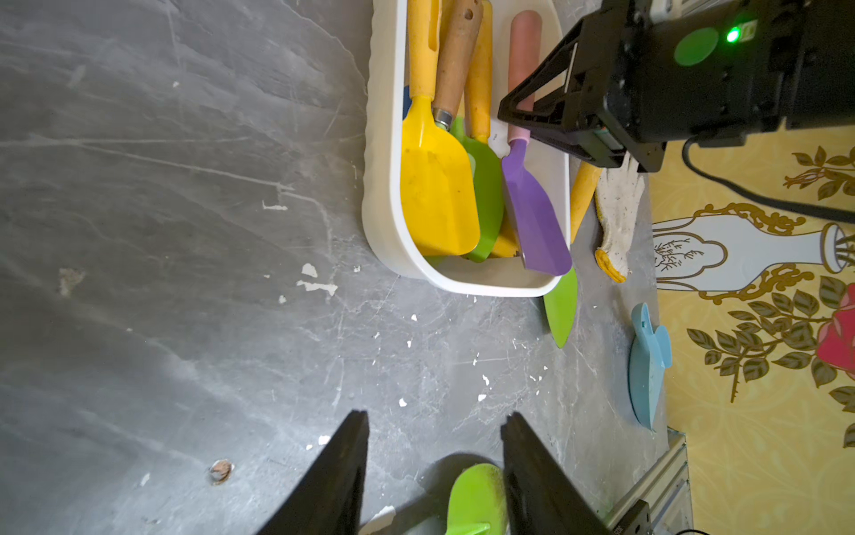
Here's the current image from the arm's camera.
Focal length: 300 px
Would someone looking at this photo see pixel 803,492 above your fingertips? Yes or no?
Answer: No.
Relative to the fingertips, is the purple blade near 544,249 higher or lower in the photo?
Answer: Higher.
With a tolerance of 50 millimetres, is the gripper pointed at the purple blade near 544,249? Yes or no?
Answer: No.
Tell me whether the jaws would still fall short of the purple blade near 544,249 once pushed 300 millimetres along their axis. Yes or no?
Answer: No.
